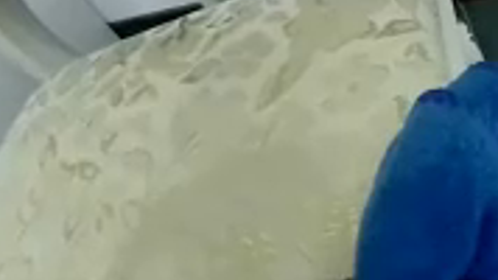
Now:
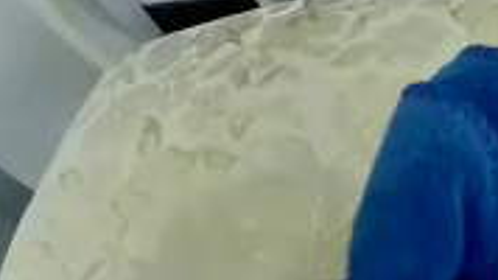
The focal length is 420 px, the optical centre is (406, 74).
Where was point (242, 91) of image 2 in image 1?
[116, 109]
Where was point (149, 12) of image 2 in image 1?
[114, 29]
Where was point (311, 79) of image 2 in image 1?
[164, 97]
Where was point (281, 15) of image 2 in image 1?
[160, 36]
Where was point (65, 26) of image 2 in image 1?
[15, 54]
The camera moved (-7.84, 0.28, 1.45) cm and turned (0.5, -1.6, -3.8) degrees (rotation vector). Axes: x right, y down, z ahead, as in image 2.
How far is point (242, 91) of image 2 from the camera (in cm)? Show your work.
In image 1: (116, 109)
Lens distortion: too large to triangulate
Depth ≈ 20.5 cm
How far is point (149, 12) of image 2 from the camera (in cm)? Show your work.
In image 1: (114, 29)
Lens distortion: too large to triangulate
Depth ≈ 112.4 cm
